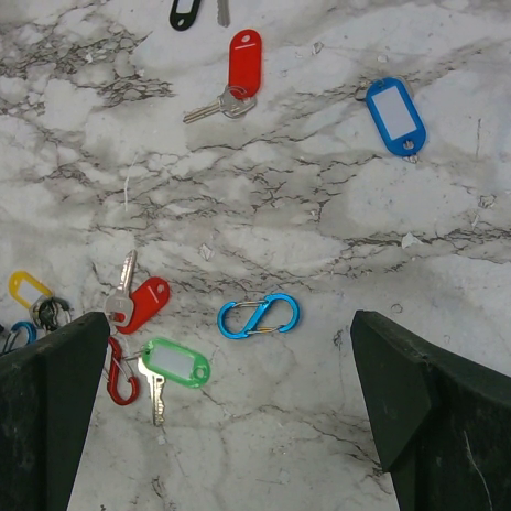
(1) Using only one horizontal arrow key, which one, right or left, walks a crosshair from the black tag near [183, 19] onto the blue tag near [395, 115]?
Solution: Right
(2) Placing cropped thumbnails of the black tag near [183, 19] and the blue tag near [395, 115] side by side in their original left-to-right order, which would be at the right end, the black tag near [183, 19] or the blue tag near [395, 115]?
Solution: The blue tag
(3) If a marble started at the green tag near [174, 361] and rolled straight toward the left edge of the photo, would it cross the photo's centre line?
Solution: No
